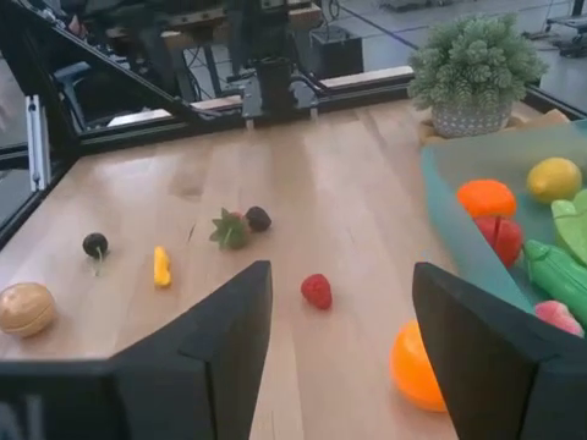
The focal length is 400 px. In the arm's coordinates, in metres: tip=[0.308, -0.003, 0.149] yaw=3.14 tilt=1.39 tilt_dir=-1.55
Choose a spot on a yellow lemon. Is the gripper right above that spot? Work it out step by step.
Yellow lemon: at (555, 180)
Going straight down, the gripper lands: below the picture
Offset right in the picture ≈ 0.200 m
Offset up in the picture ≈ 0.239 m
Picture right, in the arm's axes = (cos(yaw), sin(yaw)) = (cos(3.14), sin(3.14)) = (-1.000, 0.002)
Picture up, in the arm's axes = (-sin(yaw), cos(yaw)) = (-0.002, -1.000)
Move = offset right · picture right + offset up · picture up = 0.200 · (-1.000, 0.002) + 0.239 · (-0.002, -1.000) = (-0.200, -0.239) m
Target = tip + move = (0.308, -0.003) + (-0.200, -0.239) = (0.108, -0.242) m
Distance to move = √((-0.200)² + (-0.239)²) = 0.312 m
Lined up (within 0.02 m)? 0.312 ≥ 0.02, so no
